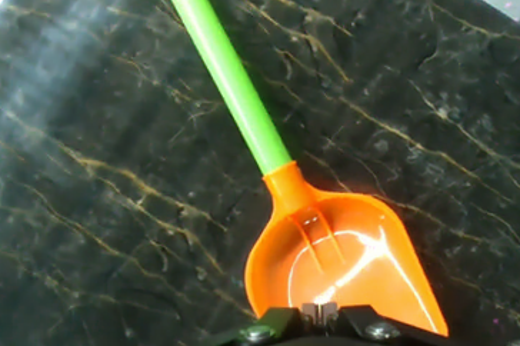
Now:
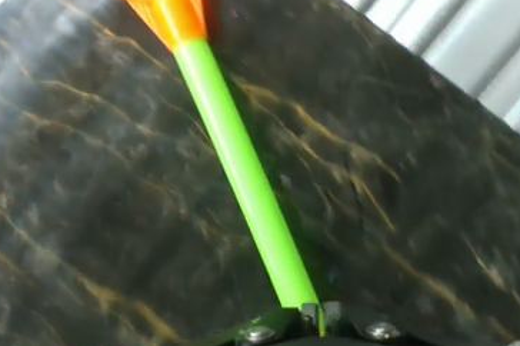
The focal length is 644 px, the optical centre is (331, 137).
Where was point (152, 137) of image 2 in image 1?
[122, 18]
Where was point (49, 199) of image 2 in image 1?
[32, 82]
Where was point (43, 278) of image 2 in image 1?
[32, 153]
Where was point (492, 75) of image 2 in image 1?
out of view
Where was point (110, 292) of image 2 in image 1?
[95, 160]
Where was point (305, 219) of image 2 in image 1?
[268, 80]
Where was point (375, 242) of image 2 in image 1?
[333, 95]
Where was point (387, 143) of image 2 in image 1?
[338, 4]
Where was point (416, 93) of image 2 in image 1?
out of view
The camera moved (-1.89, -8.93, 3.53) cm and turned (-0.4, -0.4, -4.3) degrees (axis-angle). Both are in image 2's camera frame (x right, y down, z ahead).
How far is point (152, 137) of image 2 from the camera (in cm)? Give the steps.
In image 1: (122, 18)
Lens distortion: small
Corrected for the turn = (122, 18) rotated by (0.4, 0.4, 4.3) degrees = (136, -2)
Disparity in y = -2 - 137 = -139 px
Pixels from centre = -2 - 137 = -139 px
Depth = (focal length × move down - pixels from centre × move ahead) / disparity = (644 × (-8.93) - (-139) × 3.53) / (-139) = (-5750.92 - (-490.67)) / (-139) = -5260.25 / (-139) = 37.8 cm
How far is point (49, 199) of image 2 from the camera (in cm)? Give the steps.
In image 1: (32, 82)
Lens distortion: small
Corrected for the turn = (32, 82) rotated by (0.4, 0.4, 4.3) degrees = (42, 56)
Disparity in y = 56 - 199 = -143 px
Pixels from centre = 56 - 137 = -81 px
Depth = (focal length × move down - pixels from centre × move ahead) / disparity = (644 × (-8.93) - (-81) × 3.53) / (-143) = (-5750.92 - (-285.93)) / (-143) = -5464.99 / (-143) = 38.2 cm
